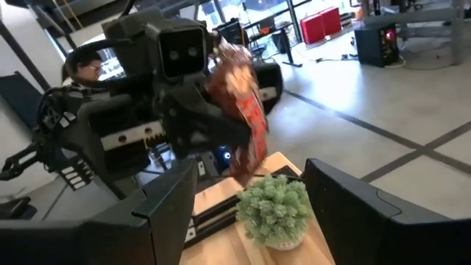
If the two objects were actually the same size, which would look smaller in the image, the wrapper or the plant?
The plant.
As the wrist camera sees it, which direction, left or right, brings the gripper toward contact with the plant?
Right.
